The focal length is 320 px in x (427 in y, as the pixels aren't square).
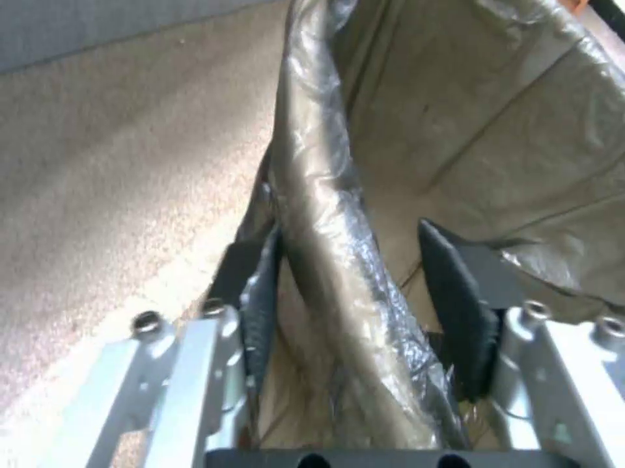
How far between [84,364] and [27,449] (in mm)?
48

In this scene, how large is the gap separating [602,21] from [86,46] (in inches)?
61.45

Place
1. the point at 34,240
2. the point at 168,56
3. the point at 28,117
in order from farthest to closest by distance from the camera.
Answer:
1. the point at 168,56
2. the point at 28,117
3. the point at 34,240

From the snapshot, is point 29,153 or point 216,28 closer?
point 29,153

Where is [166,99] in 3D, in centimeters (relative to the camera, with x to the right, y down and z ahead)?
(-16.4, -11.6, 35.7)

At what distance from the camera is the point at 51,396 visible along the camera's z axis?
22.7 cm

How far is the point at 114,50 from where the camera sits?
35.2 centimetres

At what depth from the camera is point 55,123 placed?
0.985 feet

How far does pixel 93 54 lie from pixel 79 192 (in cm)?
13.1

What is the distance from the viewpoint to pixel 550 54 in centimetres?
18.4

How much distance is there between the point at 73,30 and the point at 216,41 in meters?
0.159

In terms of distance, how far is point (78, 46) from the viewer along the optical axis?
326 millimetres

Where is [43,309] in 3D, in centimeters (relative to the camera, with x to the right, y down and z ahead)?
(-20.7, 4.2, 24.4)

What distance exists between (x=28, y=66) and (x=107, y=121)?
0.078 meters

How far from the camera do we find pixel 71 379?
0.235m

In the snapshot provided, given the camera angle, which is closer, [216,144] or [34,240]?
[34,240]

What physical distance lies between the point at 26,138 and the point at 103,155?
0.198 feet

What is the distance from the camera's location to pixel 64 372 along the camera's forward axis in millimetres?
235

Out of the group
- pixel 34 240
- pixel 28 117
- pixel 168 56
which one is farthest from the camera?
pixel 168 56

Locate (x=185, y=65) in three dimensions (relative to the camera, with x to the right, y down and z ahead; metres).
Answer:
(-0.154, -0.157, 0.384)

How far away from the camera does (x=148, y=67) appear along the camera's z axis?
36.4 cm

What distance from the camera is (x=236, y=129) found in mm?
379

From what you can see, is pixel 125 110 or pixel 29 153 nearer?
pixel 29 153
